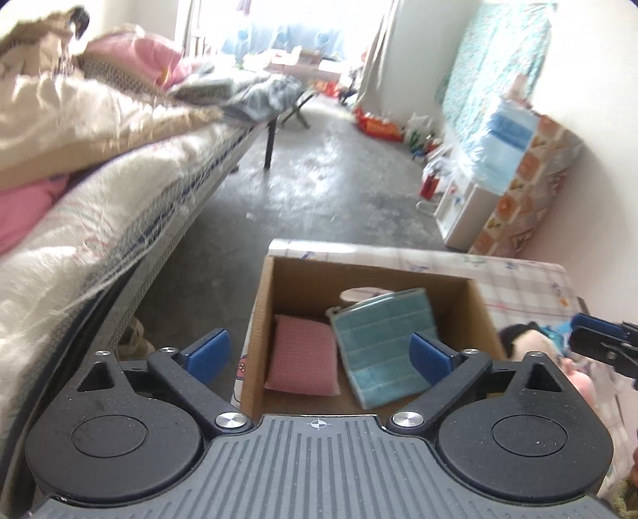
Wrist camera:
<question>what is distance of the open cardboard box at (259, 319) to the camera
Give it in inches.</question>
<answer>11.0 in</answer>
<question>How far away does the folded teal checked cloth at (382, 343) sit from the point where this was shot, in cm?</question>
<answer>38.3 cm</answer>
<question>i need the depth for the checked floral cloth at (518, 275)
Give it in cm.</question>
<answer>57.2 cm</answer>
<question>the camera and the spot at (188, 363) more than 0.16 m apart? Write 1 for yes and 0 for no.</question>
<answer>0</answer>
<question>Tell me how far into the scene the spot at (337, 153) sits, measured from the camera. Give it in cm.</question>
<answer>184.3 cm</answer>
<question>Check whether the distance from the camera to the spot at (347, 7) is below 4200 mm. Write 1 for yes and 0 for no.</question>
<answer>1</answer>
